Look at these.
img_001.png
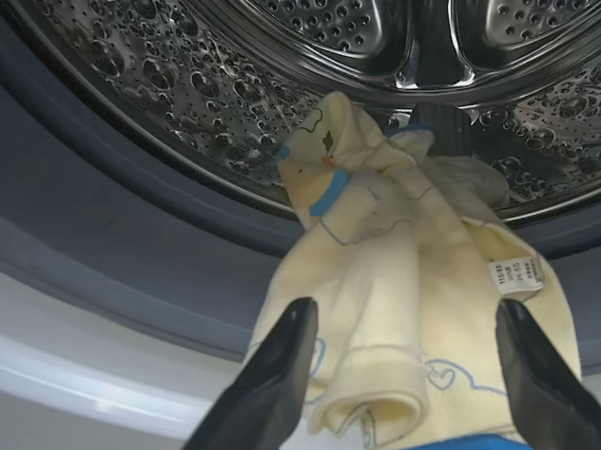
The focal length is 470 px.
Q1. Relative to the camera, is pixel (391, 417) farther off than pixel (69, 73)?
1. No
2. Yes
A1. 1.

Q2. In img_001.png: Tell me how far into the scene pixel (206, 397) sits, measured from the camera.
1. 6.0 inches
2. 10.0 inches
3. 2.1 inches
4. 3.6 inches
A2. 2.

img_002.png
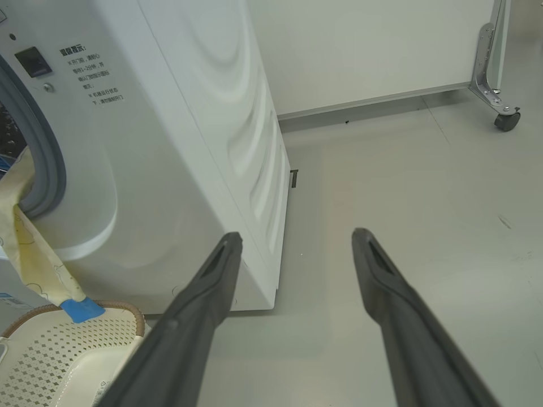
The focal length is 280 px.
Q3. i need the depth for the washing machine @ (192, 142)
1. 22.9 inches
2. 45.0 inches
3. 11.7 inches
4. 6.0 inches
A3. 3.

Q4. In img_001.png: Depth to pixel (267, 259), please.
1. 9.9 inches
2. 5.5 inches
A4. 1.

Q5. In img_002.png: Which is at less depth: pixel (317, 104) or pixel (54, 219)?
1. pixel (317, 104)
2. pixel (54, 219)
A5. 2.

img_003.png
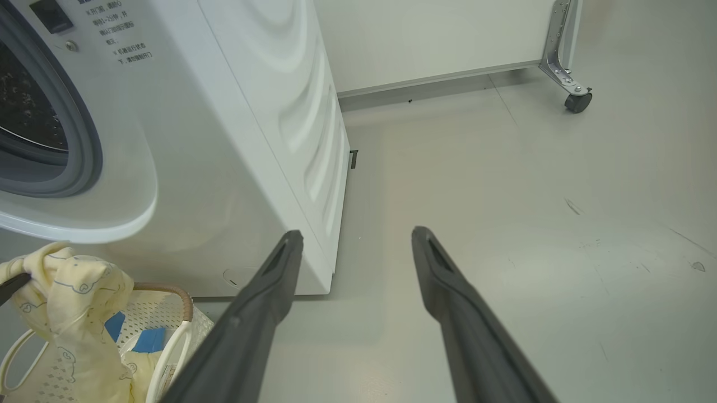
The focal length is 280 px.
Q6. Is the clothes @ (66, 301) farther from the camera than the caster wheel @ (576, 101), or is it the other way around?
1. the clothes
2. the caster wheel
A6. 2.

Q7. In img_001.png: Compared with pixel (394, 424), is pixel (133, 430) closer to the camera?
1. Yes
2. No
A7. 2.

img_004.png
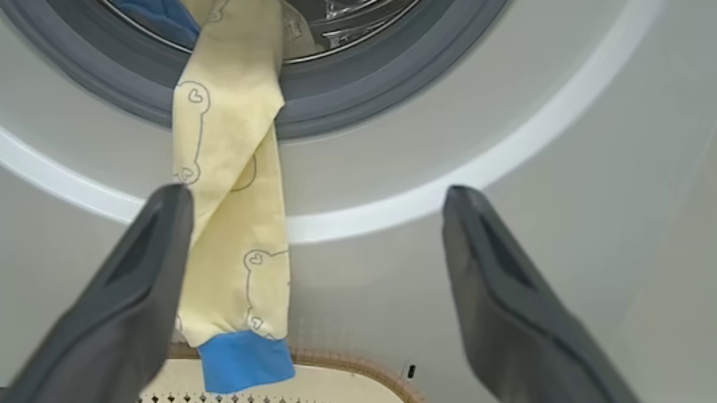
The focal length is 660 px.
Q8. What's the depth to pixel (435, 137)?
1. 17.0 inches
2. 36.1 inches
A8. 1.

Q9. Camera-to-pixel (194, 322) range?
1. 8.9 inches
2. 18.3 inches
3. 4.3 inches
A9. 2.

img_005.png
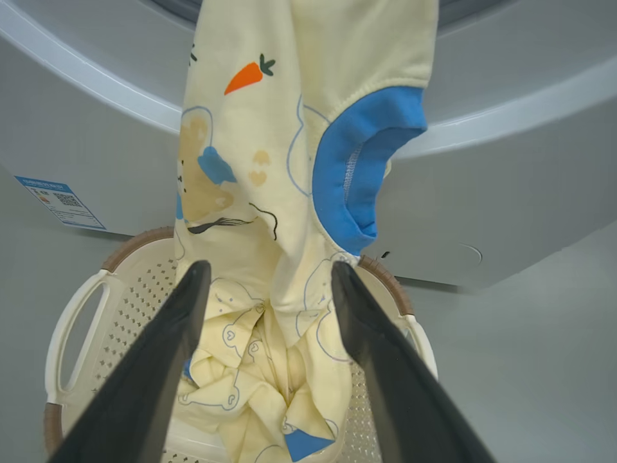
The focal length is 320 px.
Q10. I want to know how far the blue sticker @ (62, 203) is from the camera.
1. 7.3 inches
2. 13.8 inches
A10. 2.

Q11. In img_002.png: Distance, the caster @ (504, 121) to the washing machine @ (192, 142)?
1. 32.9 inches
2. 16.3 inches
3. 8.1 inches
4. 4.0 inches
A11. 1.

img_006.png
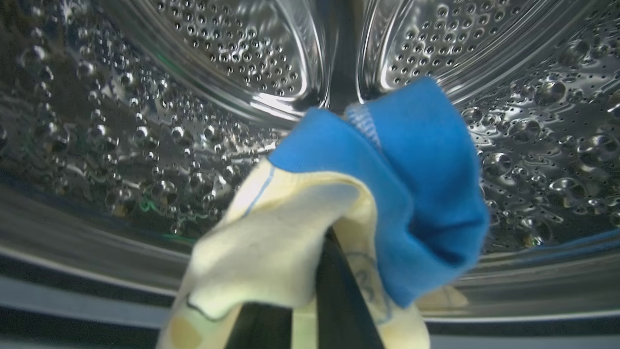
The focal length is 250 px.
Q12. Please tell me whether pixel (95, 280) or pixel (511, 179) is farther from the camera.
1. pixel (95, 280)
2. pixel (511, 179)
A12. 2.

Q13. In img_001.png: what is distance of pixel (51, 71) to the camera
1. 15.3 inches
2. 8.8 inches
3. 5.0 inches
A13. 2.

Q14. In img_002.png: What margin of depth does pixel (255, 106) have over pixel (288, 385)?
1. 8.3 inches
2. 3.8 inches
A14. 2.

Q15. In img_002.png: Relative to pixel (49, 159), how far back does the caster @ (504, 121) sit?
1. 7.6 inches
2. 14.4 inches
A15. 2.

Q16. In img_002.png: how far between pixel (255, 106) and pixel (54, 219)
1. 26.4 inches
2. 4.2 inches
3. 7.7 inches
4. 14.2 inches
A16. 4.

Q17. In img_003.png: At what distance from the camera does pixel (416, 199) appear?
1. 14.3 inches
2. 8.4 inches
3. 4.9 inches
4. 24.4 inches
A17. 4.

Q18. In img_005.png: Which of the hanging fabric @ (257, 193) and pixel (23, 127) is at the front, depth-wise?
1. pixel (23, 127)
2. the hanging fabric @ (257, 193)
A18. 2.

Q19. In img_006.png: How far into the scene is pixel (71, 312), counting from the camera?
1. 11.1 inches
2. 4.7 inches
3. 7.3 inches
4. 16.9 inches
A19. 2.

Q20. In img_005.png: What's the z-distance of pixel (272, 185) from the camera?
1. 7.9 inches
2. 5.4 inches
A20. 1.

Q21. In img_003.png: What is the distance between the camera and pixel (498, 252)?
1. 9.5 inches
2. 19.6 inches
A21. 2.

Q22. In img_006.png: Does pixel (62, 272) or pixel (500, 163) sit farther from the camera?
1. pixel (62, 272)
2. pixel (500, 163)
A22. 2.

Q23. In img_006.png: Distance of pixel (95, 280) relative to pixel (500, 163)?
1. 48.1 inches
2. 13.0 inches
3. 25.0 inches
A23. 2.

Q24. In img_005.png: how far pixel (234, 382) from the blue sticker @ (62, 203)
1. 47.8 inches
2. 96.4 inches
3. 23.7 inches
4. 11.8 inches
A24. 4.

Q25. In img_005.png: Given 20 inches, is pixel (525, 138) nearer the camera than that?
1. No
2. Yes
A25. 2.

